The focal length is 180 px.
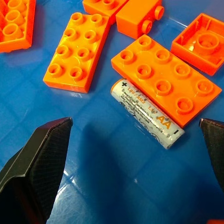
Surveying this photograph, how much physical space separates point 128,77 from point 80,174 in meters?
0.065

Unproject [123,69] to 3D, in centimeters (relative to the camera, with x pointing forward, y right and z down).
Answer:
(11.7, 0.7, -2.7)

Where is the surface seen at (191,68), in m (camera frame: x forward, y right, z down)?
(0.112, 0.048, -0.026)

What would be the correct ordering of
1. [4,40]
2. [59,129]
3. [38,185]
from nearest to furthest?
[38,185] → [59,129] → [4,40]

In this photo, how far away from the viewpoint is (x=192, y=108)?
0.331 feet

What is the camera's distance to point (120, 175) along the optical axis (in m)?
0.101

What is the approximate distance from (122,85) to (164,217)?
0.073 metres

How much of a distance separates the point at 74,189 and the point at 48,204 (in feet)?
0.106

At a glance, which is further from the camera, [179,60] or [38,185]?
[179,60]

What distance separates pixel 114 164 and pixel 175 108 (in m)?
0.047

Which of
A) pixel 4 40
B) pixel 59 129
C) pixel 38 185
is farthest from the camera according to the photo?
pixel 4 40

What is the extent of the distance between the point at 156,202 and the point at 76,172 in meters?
0.046

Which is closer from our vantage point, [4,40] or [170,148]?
[170,148]

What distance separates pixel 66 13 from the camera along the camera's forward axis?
15.5 centimetres

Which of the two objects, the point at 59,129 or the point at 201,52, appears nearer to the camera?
the point at 59,129

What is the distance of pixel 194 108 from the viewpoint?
0.103m

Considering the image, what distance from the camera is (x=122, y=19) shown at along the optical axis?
0.129m

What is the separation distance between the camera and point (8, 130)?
0.117m

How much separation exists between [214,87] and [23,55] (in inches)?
5.40

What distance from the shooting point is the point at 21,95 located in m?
0.127

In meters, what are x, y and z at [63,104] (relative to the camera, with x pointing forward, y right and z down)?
(0.122, -0.032, -0.005)

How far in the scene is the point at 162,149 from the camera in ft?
0.344

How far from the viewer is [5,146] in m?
0.113
